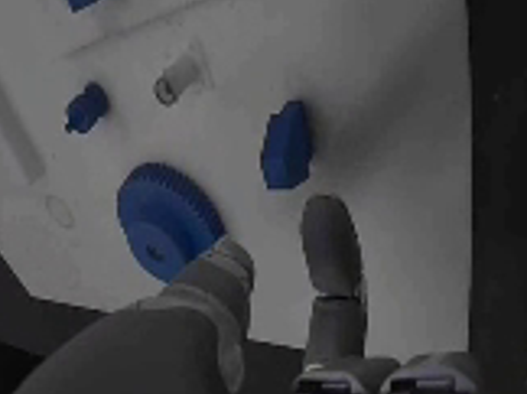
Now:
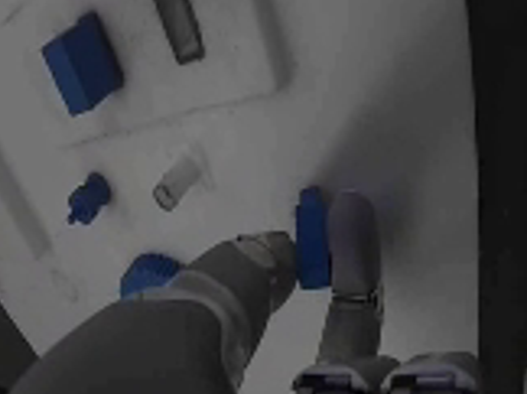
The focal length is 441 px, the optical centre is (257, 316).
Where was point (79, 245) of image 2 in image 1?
[75, 164]
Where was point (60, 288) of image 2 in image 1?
[54, 214]
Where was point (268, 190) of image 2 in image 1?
[265, 81]
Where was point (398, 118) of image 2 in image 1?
[394, 2]
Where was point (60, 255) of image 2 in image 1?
[55, 178]
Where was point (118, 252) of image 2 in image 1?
[115, 165]
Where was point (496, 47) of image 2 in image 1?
out of view
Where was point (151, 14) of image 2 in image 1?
out of view
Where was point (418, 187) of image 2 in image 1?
[413, 70]
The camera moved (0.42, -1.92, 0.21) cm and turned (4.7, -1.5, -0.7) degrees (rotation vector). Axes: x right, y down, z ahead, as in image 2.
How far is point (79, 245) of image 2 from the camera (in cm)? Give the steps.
In image 1: (75, 164)
Lens distortion: too large to triangulate
Depth ≈ 24.5 cm
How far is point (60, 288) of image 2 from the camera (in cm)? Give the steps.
In image 1: (54, 214)
Lens distortion: too large to triangulate
Depth ≈ 29.4 cm
